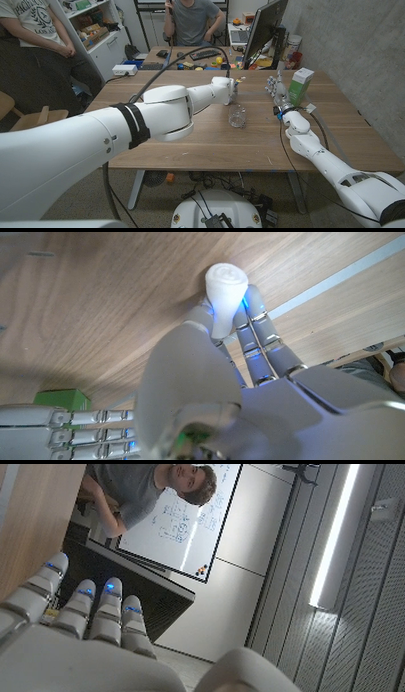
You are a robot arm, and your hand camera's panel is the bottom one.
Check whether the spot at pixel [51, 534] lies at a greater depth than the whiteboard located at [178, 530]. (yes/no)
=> no
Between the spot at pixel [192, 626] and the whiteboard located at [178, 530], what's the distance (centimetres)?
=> 80.9 centimetres
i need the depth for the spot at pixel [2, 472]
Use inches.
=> 6.5 inches
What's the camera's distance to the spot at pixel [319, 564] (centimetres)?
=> 203.6 centimetres
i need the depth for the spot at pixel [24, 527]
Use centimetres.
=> 23.1 centimetres
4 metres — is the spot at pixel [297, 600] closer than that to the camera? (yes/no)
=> yes
